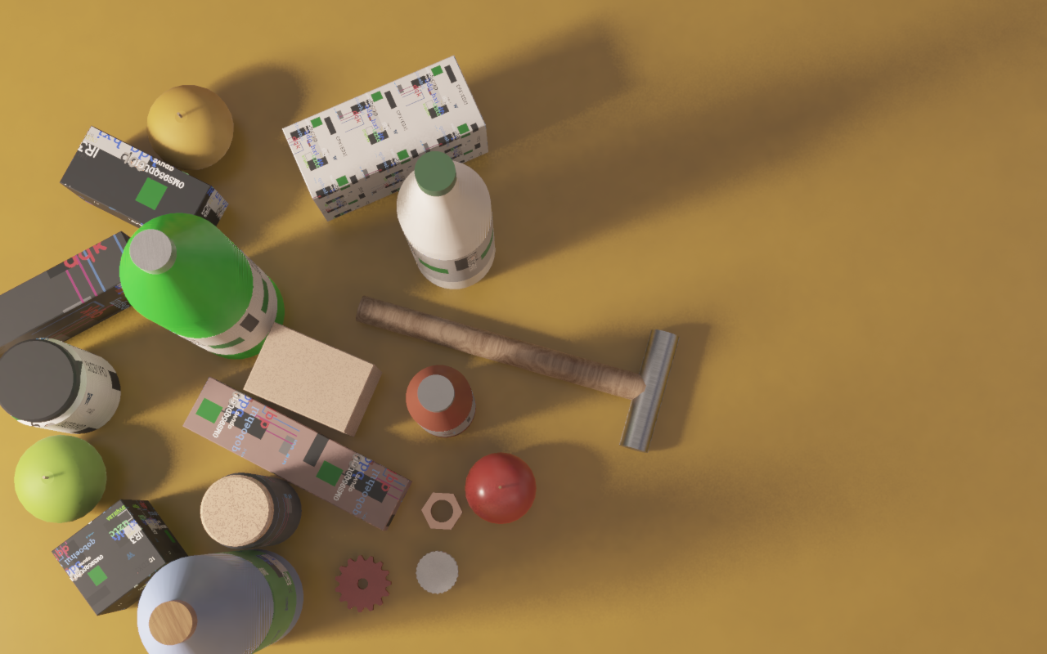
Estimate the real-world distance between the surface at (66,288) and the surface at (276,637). About 0.35 m.
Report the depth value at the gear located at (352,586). Approximately 1.28 m.
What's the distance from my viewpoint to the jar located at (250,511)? 1.15 m or so.
